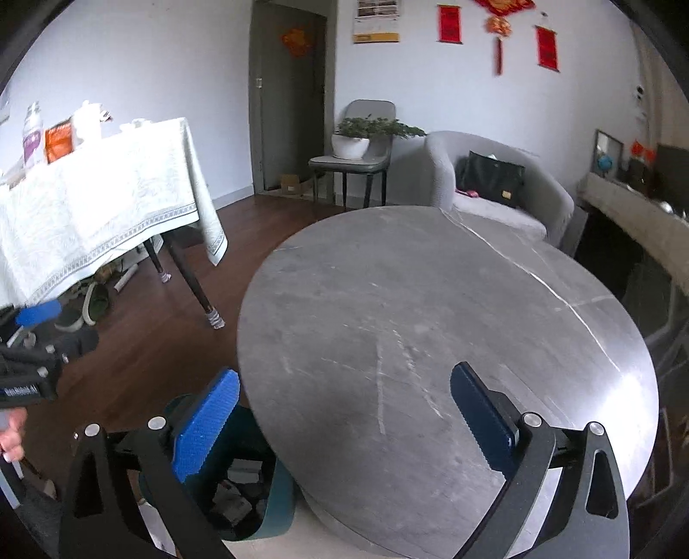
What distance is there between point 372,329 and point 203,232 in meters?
0.63

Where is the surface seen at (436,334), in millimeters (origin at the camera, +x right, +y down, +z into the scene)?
(70, 34, 189)

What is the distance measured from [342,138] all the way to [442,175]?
2.363 ft

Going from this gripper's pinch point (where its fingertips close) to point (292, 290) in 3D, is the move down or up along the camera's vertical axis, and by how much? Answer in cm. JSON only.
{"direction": "up", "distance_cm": 3.5}

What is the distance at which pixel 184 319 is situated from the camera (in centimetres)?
91.5

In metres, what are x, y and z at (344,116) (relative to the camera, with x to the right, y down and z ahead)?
(0.007, -1.160, 1.501)

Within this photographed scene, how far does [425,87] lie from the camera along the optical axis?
3.972 ft

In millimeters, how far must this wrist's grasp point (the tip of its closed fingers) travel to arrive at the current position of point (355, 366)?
39

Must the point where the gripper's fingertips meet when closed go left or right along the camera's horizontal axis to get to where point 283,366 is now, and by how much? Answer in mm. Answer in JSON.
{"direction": "left", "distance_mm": 40}

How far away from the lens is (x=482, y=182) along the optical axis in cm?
111.2

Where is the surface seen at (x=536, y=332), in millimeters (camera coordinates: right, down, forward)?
(171, 38, 187)

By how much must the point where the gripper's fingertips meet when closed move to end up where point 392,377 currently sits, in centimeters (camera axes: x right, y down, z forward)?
(2.9, 1.9, 2.9)

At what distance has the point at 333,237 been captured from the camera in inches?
12.41

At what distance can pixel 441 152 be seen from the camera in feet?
3.08

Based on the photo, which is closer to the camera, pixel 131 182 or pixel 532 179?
pixel 131 182

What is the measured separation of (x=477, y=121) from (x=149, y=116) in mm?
2095

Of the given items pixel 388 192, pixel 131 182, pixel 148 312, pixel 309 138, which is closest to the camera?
pixel 131 182

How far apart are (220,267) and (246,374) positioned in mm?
1224

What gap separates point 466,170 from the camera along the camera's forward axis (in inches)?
45.60

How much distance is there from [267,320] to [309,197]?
6.905ft

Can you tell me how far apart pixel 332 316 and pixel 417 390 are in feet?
0.28

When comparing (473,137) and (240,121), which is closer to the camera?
(473,137)

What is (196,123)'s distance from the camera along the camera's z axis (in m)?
1.47

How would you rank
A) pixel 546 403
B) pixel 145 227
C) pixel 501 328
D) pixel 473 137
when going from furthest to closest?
1. pixel 473 137
2. pixel 145 227
3. pixel 501 328
4. pixel 546 403

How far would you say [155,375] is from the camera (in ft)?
2.26

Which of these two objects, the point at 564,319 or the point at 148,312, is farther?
the point at 148,312

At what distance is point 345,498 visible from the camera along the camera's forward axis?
0.10 meters
